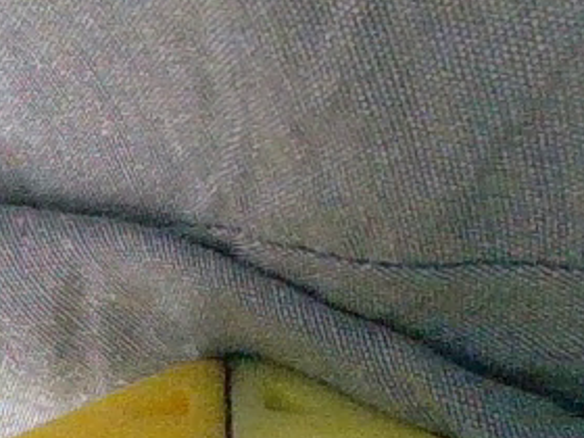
(1) Find the distance between the spot at pixel column 299, row 228 and the camera.
Solution: 8.2 centimetres
(2) What's the camera's distance to the spot at pixel column 199, row 313?
Solution: 8.6 centimetres
(3) From where this photo was taken, how far away is the spot at pixel column 370, row 374?
Solution: 8.0 centimetres
(4) Please report the distance between the lens and the spot at pixel column 76, row 341.
Solution: 9.1 centimetres
(5) Can you tell how far the spot at pixel column 3, row 338 is from the camera?
Solution: 9.1 centimetres
